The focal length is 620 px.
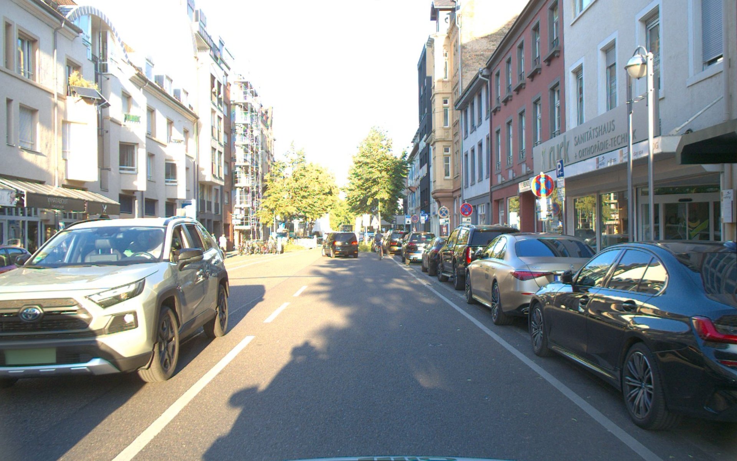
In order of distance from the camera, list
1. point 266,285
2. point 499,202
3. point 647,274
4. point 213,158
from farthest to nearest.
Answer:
point 213,158 > point 499,202 > point 266,285 > point 647,274

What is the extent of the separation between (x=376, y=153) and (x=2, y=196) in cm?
3883

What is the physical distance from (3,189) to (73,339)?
17722 mm

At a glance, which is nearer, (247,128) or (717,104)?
(717,104)

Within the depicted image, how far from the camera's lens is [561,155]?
1724cm

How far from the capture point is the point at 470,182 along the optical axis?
39.2m

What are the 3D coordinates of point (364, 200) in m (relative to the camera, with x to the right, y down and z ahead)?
(-1.07, -2.67, 65.63)

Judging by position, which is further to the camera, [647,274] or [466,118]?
[466,118]

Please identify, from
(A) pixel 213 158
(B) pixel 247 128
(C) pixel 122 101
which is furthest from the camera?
(B) pixel 247 128

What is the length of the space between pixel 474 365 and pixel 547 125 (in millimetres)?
17372

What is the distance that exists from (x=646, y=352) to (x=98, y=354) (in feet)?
15.1

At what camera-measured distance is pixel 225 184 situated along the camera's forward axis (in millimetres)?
55164

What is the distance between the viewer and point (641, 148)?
12.4 meters

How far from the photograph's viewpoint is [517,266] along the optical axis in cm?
985

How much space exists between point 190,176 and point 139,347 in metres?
44.2

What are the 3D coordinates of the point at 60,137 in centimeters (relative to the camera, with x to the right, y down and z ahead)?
(-1378, -373, 2720)

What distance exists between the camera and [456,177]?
44.7m

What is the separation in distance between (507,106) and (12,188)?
69.6 ft

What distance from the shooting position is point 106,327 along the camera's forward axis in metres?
5.48

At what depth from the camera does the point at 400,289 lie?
1690 cm

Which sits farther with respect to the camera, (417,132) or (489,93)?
(417,132)

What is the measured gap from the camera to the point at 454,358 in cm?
743

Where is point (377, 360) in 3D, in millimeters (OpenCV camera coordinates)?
(41, 1520, 7408)
